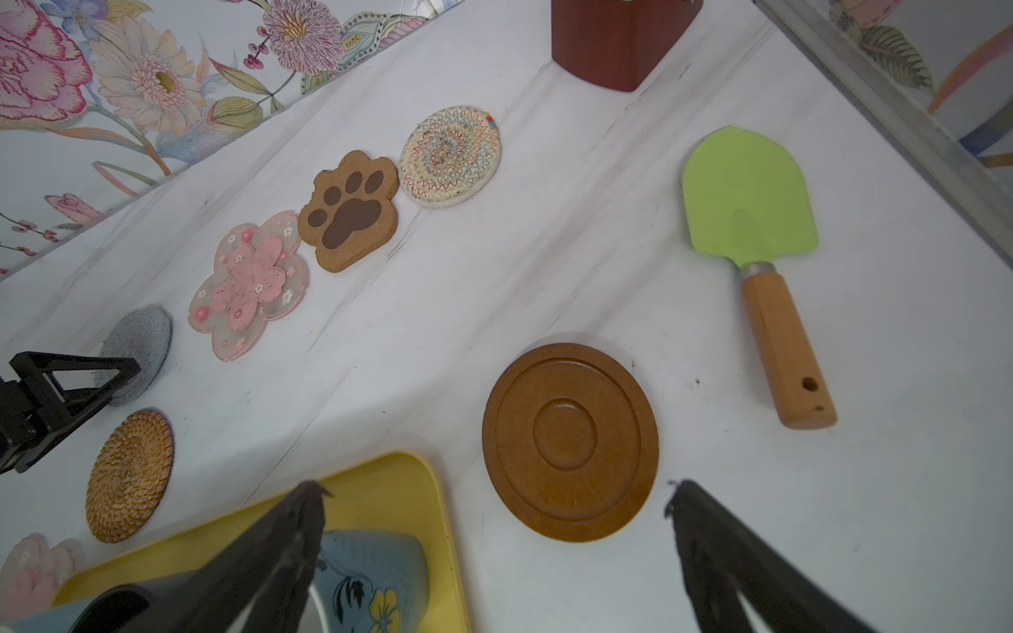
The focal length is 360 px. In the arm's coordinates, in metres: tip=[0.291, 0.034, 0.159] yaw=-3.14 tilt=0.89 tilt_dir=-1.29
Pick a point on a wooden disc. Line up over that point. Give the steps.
Wooden disc: at (569, 439)
Where the gripper would land: (562, 470)
Gap right in the picture ≈ 0.006 m
Gap up in the picture ≈ 0.017 m
Picture right, in the arm's axes = (cos(yaw), sin(yaw)) = (cos(-3.14), sin(-3.14)) = (-1.000, -0.002)
Picture up, in the arm's axes = (-sin(yaw), cos(yaw)) = (0.002, -1.000)
Move = gap right * picture right + gap up * picture up = 0.006 * (-1.000, -0.002) + 0.017 * (0.002, -1.000) = (-0.006, -0.017) m
New position = tip + move = (0.291, 0.034) + (-0.006, -0.017) = (0.285, 0.017) m
Length of the move = sqrt((-0.006)^2 + (-0.017)^2) = 0.018 m
Lined up before the move (within 0.02 m)? 0.018 < 0.02, so yes
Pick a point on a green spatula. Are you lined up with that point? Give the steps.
Green spatula: at (751, 191)
Where the gripper would land: (562, 470)
Gap right in the picture ≈ 0.139 m
Gap up in the picture ≈ 0.163 m
Picture right, in the arm's axes = (cos(yaw), sin(yaw)) = (cos(-3.14), sin(-3.14)) = (-1.000, -0.002)
Picture up, in the arm's axes = (-sin(yaw), cos(yaw)) = (0.002, -1.000)
Move = gap right * picture right + gap up * picture up = 0.139 * (-1.000, -0.002) + 0.163 * (0.002, -1.000) = (-0.139, -0.163) m
New position = tip + move = (0.291, 0.034) + (-0.139, -0.163) = (0.152, -0.129) m
Length of the move = sqrt((-0.139)^2 + (-0.163)^2) = 0.214 m
Lined up (within 0.02 m)? 0.214 >= 0.02, so no
